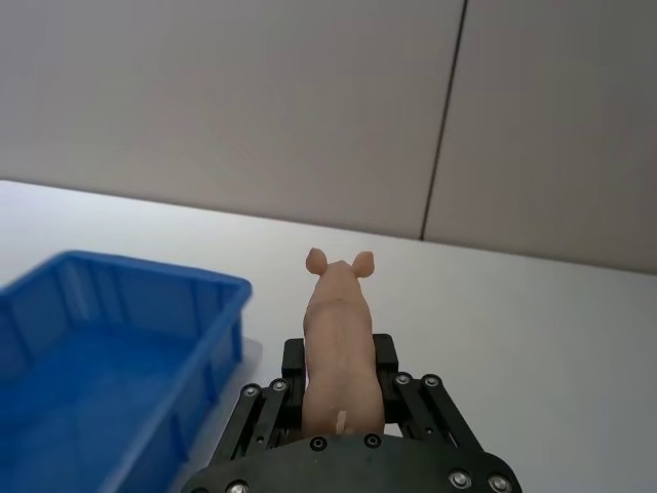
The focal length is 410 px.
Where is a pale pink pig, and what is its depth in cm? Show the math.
Location: (339, 309)
Opposite edges: (305, 342), (372, 342)
Size in pixels = 372 - 305 = 67 px
Actual size: about 2.6 cm
Depth = focal length * actual size / size in pixels = 410 * 2.6 / 67 = 15.9 cm
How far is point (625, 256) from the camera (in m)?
0.502
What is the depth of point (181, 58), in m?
0.514
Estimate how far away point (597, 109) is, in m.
0.436
